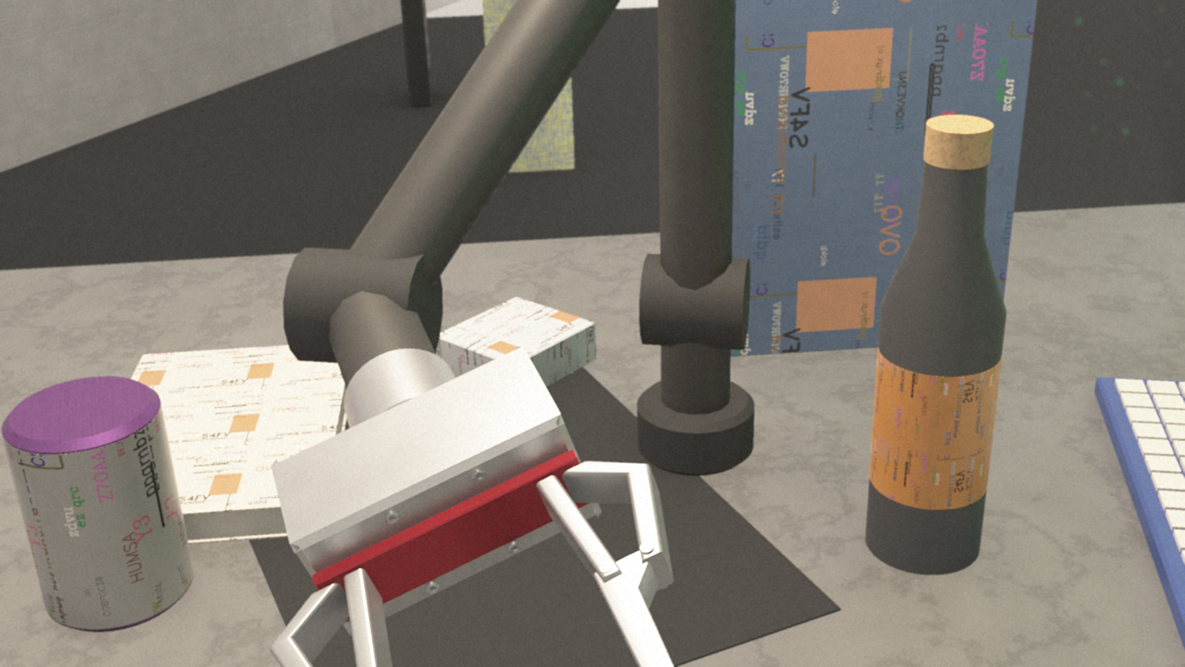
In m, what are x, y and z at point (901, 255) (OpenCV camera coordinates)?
(0.209, -0.053, 0.898)

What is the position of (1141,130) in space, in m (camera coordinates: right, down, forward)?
(1.453, -0.536, 3.515)

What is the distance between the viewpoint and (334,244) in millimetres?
2941

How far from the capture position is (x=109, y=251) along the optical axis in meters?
2.940

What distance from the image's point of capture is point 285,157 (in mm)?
3528

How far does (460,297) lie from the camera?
102.9 centimetres

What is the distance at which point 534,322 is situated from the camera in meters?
0.910

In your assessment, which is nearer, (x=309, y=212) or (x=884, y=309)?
(x=884, y=309)

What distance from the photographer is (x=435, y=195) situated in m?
0.601

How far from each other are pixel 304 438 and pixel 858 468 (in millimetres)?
329

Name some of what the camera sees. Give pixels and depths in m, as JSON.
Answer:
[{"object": "can", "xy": [99, 502], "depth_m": 0.630}]

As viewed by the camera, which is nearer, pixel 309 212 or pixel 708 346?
pixel 708 346

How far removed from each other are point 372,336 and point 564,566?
0.661ft

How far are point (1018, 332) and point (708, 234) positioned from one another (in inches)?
12.88

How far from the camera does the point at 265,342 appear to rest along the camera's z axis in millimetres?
966

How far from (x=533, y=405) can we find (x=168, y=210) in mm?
2886

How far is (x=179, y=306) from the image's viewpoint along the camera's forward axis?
102.9 centimetres

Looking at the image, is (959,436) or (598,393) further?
(598,393)
